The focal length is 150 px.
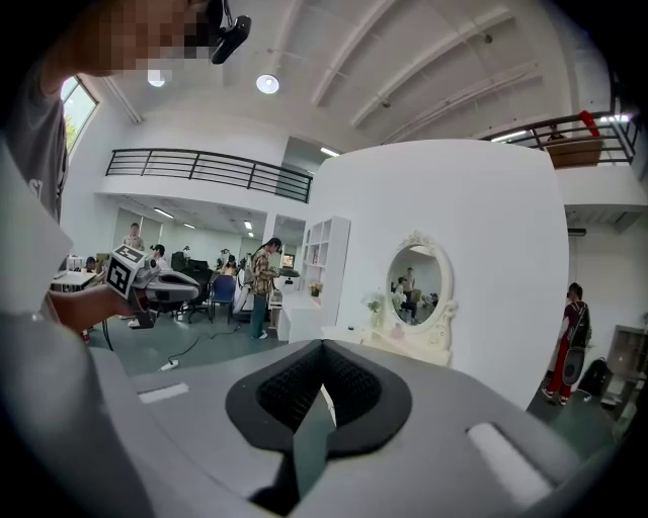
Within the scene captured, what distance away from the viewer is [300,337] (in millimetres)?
1736

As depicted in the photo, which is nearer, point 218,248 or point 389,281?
point 389,281

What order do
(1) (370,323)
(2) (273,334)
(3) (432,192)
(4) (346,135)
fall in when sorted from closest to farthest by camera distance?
(3) (432,192)
(1) (370,323)
(2) (273,334)
(4) (346,135)

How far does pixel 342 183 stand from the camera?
226.8cm

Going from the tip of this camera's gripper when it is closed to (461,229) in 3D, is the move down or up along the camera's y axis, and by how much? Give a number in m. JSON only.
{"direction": "up", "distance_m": 0.247}

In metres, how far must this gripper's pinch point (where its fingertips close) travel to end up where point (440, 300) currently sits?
0.98

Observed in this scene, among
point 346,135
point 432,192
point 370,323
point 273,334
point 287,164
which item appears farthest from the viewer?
point 287,164

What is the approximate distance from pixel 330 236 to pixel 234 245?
6.46m

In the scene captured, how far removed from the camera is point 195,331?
6.076 feet

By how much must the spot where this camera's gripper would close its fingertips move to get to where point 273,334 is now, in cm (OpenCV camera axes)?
(-85.4, 118.7, 226.9)

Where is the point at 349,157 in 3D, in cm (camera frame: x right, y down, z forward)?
(40.1, -166.4, 214.9)

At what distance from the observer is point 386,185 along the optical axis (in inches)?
54.01

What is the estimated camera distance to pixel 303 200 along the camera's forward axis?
402.8cm

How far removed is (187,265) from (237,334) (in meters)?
1.33

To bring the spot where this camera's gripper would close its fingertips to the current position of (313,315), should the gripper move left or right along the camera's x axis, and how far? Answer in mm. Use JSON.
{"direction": "left", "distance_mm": 131}

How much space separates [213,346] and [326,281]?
1773mm

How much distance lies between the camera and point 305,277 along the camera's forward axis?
259.5cm

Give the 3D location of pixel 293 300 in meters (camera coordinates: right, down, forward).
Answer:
(-0.435, 0.548, 2.044)

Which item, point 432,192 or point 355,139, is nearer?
point 432,192

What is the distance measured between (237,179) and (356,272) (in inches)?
147.06

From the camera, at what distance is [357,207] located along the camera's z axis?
5.908 ft

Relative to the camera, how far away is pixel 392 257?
117.7 cm

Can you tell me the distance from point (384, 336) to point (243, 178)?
14.233ft

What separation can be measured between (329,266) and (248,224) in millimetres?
4169

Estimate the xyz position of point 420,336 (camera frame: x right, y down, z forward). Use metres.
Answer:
(0.635, 0.498, 0.855)

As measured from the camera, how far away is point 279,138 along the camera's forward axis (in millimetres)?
3704

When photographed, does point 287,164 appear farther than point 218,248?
No
